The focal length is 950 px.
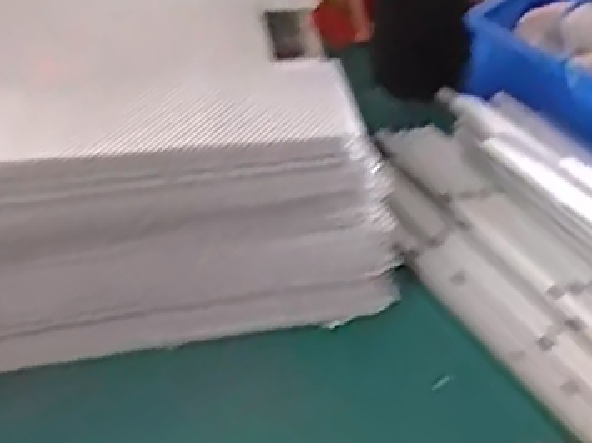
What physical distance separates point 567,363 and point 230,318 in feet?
0.717

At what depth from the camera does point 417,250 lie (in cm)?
68.1

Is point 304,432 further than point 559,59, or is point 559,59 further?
point 559,59

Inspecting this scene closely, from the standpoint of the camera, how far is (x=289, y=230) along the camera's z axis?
1.958 feet

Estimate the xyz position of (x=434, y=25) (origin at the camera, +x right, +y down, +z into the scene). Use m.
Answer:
(0.123, -0.174, 0.833)

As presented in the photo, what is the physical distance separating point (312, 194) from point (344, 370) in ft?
0.415

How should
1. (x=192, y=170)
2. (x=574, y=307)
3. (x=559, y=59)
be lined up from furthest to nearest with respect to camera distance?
1. (x=559, y=59)
2. (x=574, y=307)
3. (x=192, y=170)

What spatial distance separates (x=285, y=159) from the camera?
0.558 metres

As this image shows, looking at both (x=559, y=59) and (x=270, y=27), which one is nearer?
(x=270, y=27)

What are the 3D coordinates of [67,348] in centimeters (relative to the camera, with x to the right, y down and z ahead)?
(-14.6, 8.2, 61.9)

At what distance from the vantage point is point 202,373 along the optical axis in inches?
25.00

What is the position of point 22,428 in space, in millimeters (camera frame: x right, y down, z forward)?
(-173, 131, 616)

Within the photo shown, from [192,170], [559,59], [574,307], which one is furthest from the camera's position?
[559,59]

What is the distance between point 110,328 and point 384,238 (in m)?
0.185

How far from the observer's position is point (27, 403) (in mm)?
621

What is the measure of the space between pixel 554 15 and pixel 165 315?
0.423 metres

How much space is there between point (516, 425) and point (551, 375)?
38 millimetres

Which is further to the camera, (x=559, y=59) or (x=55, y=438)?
(x=559, y=59)

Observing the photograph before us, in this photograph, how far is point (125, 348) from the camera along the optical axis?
0.629 metres

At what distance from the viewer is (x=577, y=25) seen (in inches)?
30.68

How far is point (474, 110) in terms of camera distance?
70.8cm

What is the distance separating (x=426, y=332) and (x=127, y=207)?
0.215 meters

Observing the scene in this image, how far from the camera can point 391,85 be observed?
88.1cm
